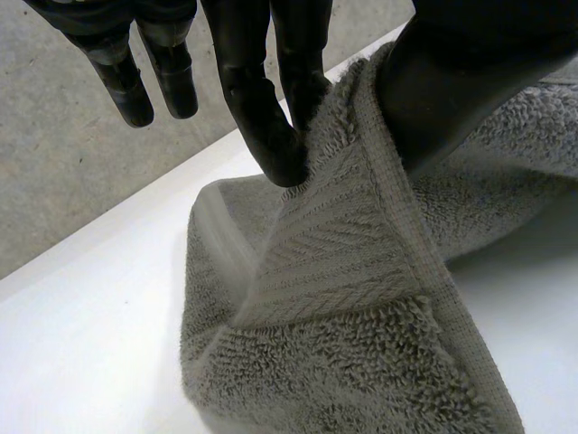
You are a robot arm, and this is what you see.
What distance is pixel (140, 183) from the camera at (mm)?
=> 682 mm
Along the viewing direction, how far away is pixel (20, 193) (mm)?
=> 590 mm
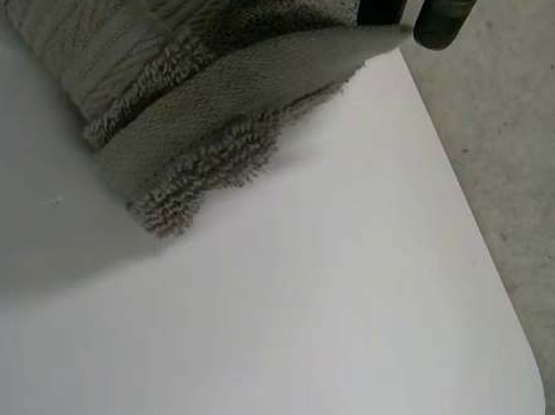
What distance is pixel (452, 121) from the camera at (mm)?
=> 525 mm
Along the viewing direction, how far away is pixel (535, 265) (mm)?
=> 519 mm
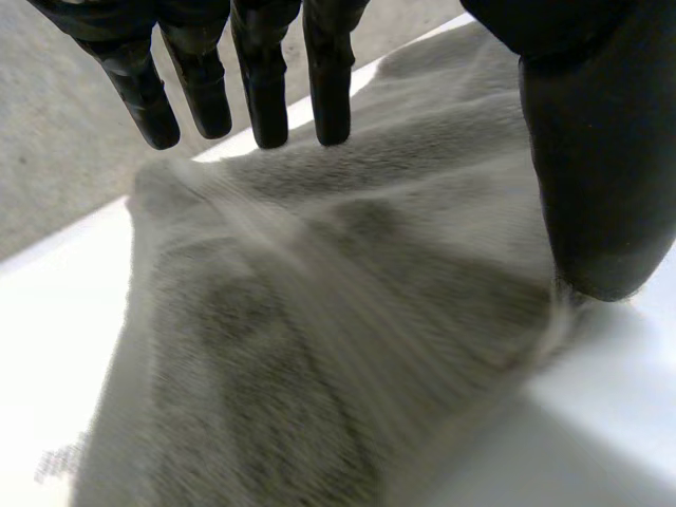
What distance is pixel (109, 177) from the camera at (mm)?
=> 595 mm
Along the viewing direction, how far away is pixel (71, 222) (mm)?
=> 583 mm
